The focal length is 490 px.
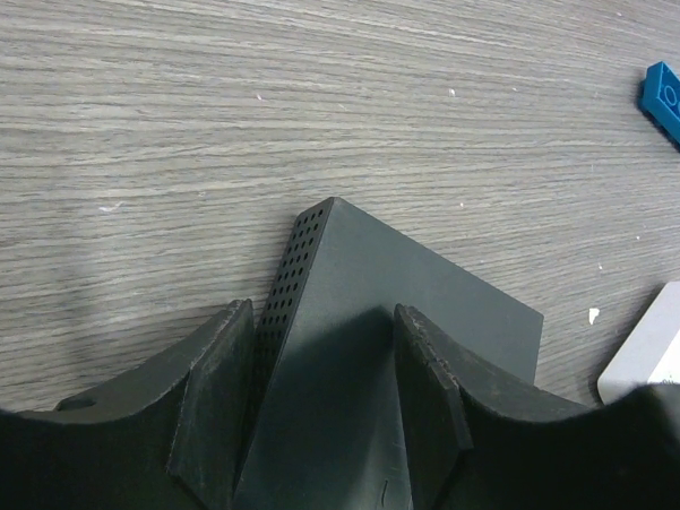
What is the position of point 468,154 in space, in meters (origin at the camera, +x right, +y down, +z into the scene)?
(0.057, -0.045, 0.219)

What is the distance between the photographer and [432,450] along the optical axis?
0.092m

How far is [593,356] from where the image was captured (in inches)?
9.44

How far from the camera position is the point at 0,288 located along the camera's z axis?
0.395 ft

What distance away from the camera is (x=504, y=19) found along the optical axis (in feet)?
0.824

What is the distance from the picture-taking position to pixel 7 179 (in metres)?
0.125

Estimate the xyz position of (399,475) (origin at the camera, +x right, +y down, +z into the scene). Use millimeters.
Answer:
(18, 65, 144)

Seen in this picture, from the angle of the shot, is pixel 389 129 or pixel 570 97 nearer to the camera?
pixel 389 129

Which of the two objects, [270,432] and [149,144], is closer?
[270,432]

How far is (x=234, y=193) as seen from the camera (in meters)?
0.158

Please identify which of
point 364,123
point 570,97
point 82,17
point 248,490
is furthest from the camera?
point 570,97

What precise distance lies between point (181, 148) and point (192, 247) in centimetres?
3.1

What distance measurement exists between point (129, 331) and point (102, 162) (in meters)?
0.049

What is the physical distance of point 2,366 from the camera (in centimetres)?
11.8

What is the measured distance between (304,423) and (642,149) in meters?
0.281

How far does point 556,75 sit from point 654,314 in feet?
0.451

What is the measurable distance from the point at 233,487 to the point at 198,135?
104 mm

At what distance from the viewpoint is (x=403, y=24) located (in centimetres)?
21.2

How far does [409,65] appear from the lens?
0.209m

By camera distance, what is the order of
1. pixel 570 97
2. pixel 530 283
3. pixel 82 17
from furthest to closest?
pixel 570 97, pixel 530 283, pixel 82 17

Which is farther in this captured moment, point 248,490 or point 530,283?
point 530,283

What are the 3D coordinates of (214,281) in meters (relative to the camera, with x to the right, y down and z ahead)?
(-0.039, 0.008, 0.149)

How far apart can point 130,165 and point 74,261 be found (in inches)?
1.27
